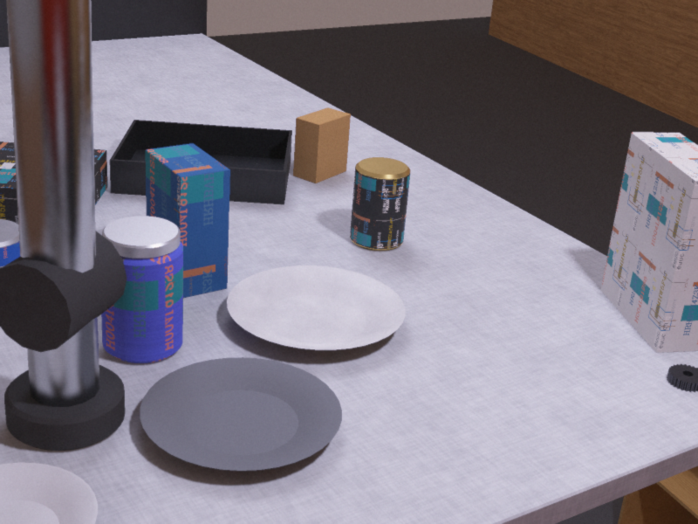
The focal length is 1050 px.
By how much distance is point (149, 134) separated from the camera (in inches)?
66.09

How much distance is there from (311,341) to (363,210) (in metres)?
0.277

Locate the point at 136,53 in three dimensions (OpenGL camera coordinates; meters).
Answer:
(-0.453, 0.444, -2.229)

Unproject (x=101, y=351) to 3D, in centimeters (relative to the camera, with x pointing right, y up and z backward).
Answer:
(-26.6, -9.6, -112.4)

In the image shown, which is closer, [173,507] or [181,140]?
[173,507]

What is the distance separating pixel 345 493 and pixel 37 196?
0.373 m

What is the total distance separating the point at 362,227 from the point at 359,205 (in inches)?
1.18

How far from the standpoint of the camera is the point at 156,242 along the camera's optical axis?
105.9cm

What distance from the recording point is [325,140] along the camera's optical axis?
5.254ft

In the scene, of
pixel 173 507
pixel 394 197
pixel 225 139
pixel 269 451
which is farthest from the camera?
pixel 225 139

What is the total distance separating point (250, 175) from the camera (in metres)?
1.511

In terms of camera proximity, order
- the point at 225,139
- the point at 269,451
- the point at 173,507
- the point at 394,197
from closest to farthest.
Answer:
the point at 173,507, the point at 269,451, the point at 394,197, the point at 225,139

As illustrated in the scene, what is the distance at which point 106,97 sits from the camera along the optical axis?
76.27 inches

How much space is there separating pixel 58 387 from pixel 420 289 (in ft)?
1.674

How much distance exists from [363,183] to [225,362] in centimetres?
38.1

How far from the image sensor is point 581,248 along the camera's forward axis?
146.6cm

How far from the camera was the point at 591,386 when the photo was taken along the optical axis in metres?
1.132

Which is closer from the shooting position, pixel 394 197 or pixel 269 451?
pixel 269 451

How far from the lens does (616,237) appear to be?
130.2 centimetres

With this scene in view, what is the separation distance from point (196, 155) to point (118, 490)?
46.5 cm

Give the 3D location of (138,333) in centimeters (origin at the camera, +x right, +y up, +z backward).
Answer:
(-21.9, -7.4, -108.5)

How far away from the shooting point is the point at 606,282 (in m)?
1.330
